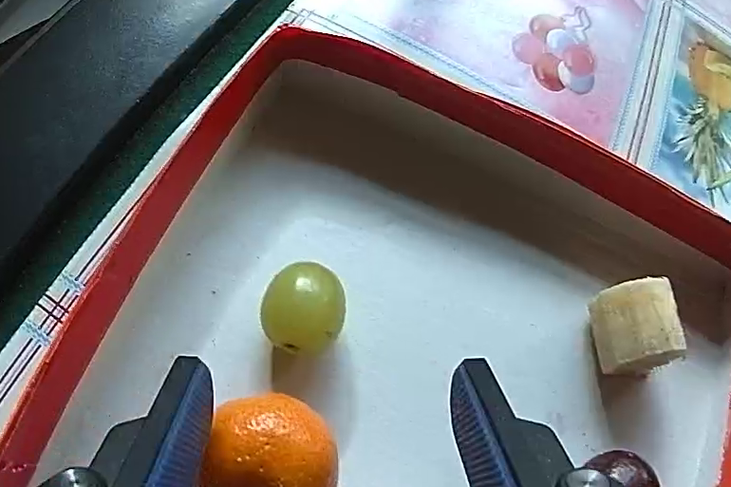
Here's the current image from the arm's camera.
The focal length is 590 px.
(1) Sorting the orange @ x=268, y=460 and the green grape @ x=302, y=307 by pixel row counted from the top, largest first, which ends up first in the list: the orange @ x=268, y=460 or the green grape @ x=302, y=307?
Solution: The orange.
(2) Suppose the photo is turned upside down. Does the orange @ x=268, y=460 end up nearer the top than the green grape @ x=302, y=307?
Solution: Yes.
(3) Which vertical rule-of-thirds line is the red-rimmed white tray @ x=185, y=187 farther from: left or right?
Solution: Right.
